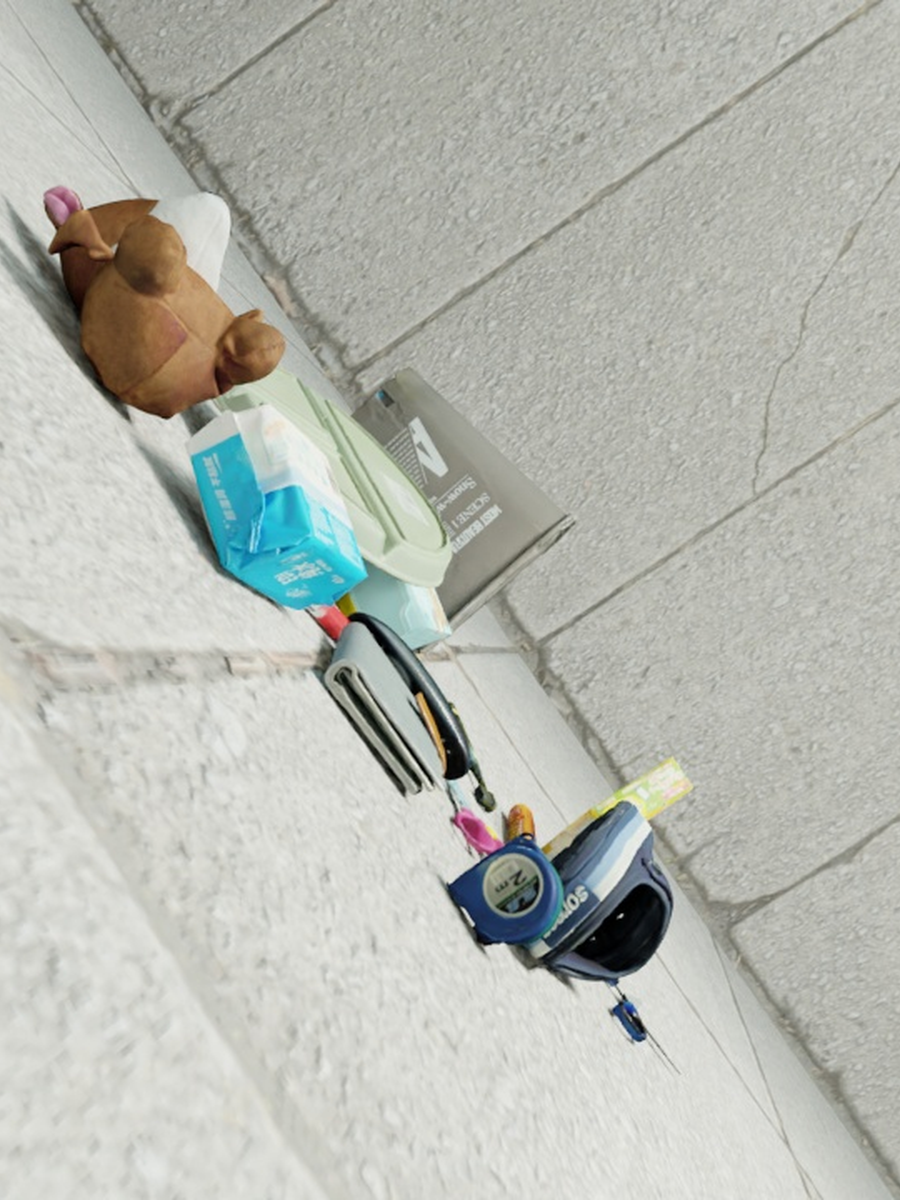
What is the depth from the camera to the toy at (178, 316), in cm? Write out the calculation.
Edges: (66, 187), (164, 418)
Physical span across the view ≈ 15.1 cm
Span in pixels = √((164 − 66)² + (418 − 187)²) = 251 px
Focal length ≈ 1530 px
Depth = focal length × physical span ÷ span in pixels = 1530 × 15.1 ÷ 251 = 92.0 cm
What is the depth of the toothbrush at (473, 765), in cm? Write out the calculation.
Edges: (450, 705), (494, 812)
Physical span across the view ≈ 9.5 cm
Span in pixels = √((494 − 450)² + (812 − 705)²) = 116 px
Depth = focal length × physical span ÷ span in pixels = 1530 × 9.5 ÷ 116 = 125.3 cm
